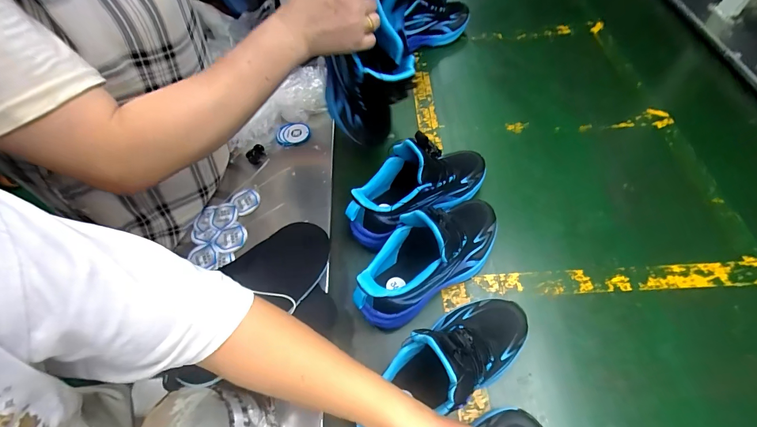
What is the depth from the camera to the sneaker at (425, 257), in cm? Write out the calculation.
Opposite edges: (355, 306), (493, 209)
Real size parallel to the image plane: about 21.4 cm
Apparent size = sqrt((493 - 355)^2 + (306 - 209)^2) = 169 px
Focal length: about 350 px
Distance = focal length * real size / apparent size = 350 * 21.4 / 169 = 44.3 cm
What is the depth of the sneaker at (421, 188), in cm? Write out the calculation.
Opposite edges: (349, 227), (479, 154)
Real size parallel to the image plane: about 21.7 cm
Apparent size = sqrt((479 - 349)^2 + (227 - 154)^2) = 149 px
Distance = focal length * real size / apparent size = 350 * 21.7 / 149 = 51.0 cm
